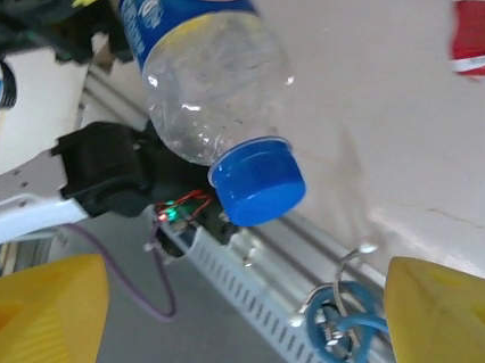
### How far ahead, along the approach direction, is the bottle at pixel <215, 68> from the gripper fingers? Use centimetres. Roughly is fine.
Around 9cm to go.

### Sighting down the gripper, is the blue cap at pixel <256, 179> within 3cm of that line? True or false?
True

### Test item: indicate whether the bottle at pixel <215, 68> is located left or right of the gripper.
That's left.

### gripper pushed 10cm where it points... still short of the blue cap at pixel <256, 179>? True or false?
False

